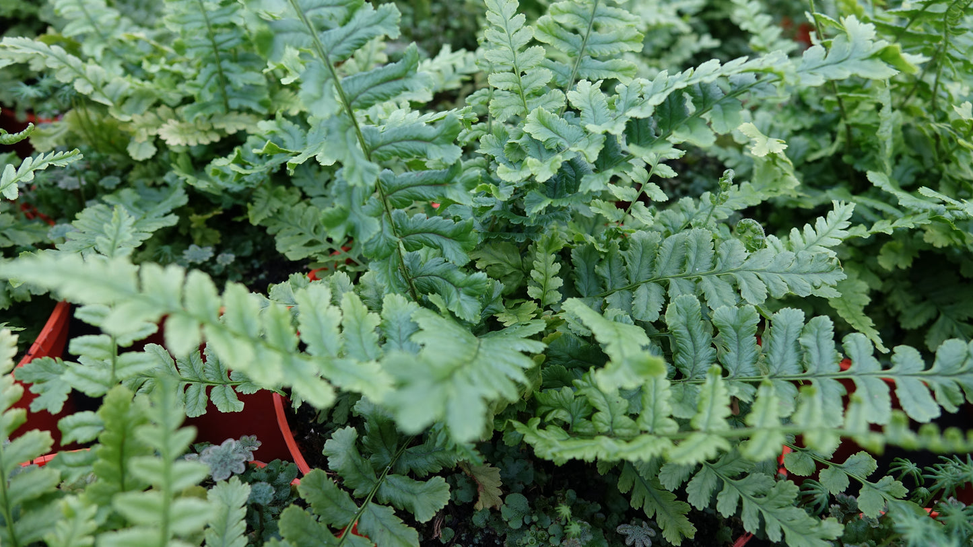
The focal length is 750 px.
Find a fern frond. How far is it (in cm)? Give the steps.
Pixel: (706, 273)
Edges: (597, 273), (843, 273)
Span in pixels = 843 - 597 = 246 px
Physical span ~ 12.2 cm
Distance from the camera = focal length * physical span / span in pixels = 750 * 12.2 / 246 = 37.2 cm
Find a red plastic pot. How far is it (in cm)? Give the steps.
Pixel: (37, 351)
Edges: (37, 428), (58, 302)
Span in pixels = sqrt((58 - 37)**2 + (428 - 302)**2) = 128 px
Physical span ~ 7.5 cm
Distance from the camera = focal length * physical span / span in pixels = 750 * 7.5 / 128 = 43.9 cm
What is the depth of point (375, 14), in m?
0.31
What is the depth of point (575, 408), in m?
0.35
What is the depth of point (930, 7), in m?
0.44
